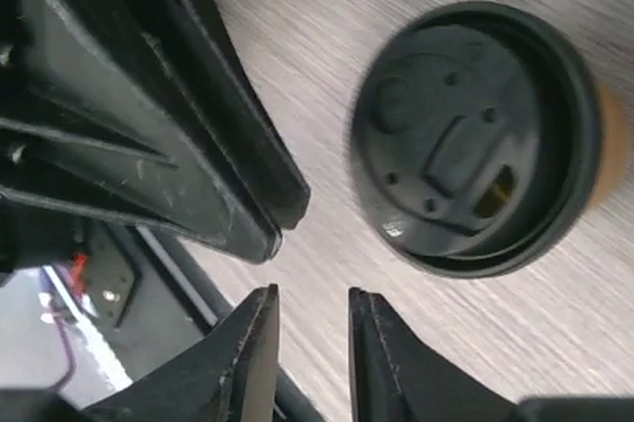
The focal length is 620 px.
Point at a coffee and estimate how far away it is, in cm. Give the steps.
Position in the image: (473, 137)
Endpoints: (379, 235), (570, 44)
Span in the image = √((570 − 379)² + (235 − 44)²) = 270 px
Physical span ≈ 8.2 cm
Distance from the camera = focal length × physical span ÷ span in the image = 620 × 8.2 ÷ 270 = 18.8 cm
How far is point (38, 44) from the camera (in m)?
0.149
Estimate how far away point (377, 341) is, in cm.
10.7
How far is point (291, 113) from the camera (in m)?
0.369
